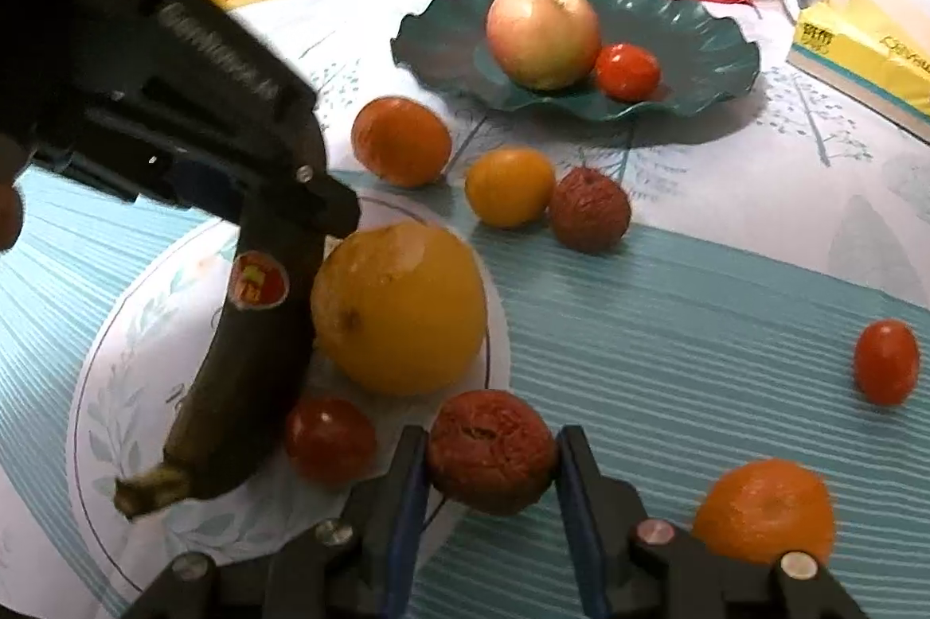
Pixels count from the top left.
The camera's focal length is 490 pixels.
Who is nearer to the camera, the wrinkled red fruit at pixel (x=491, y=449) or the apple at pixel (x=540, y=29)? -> The wrinkled red fruit.
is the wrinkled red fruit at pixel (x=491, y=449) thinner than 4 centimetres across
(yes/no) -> Yes.
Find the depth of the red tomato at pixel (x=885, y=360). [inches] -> About 4.9 inches.
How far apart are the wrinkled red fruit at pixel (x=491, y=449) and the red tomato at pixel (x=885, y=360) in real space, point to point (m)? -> About 0.137 metres.
